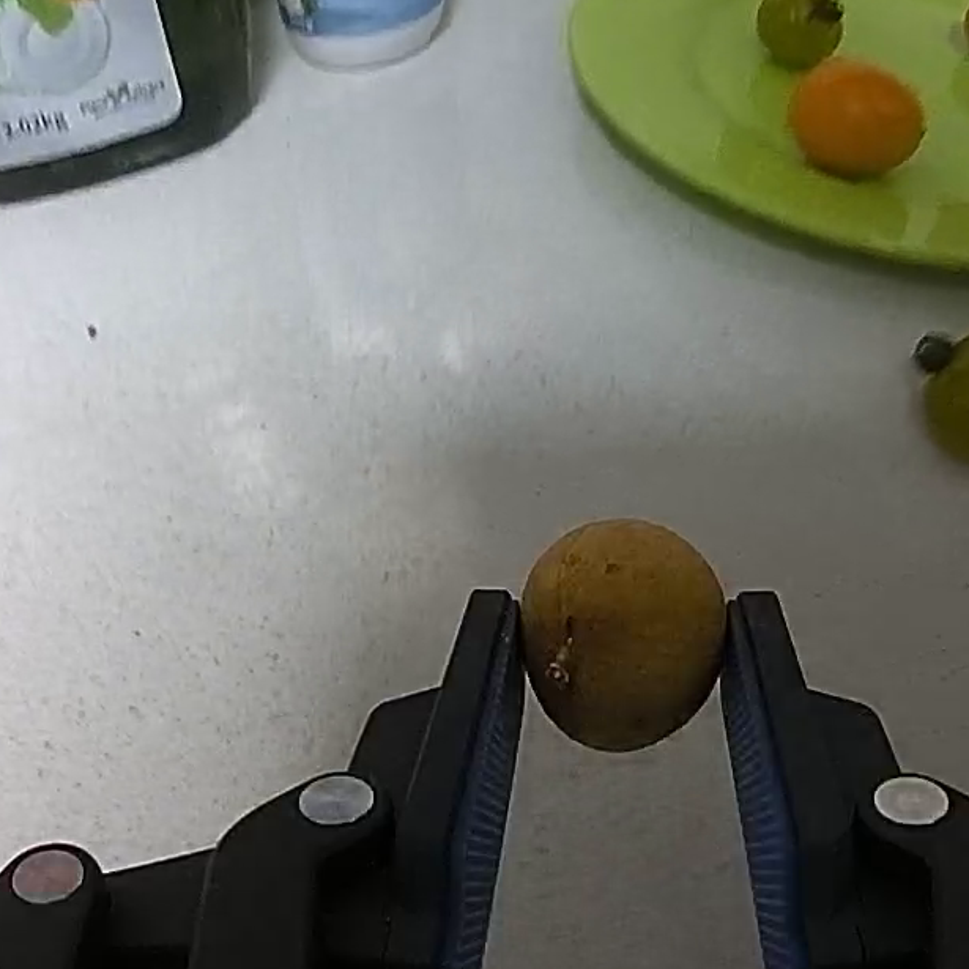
1. I'm curious how wide the small brown round fruit located at <618, 608> is. In millimetres, please. Format: JSON
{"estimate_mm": 23}
2. Depth-wise, which is further back, the small greenish fruit located at <793, 18> or the small brown round fruit located at <618, 608>? Format: JSON
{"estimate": "small greenish fruit"}
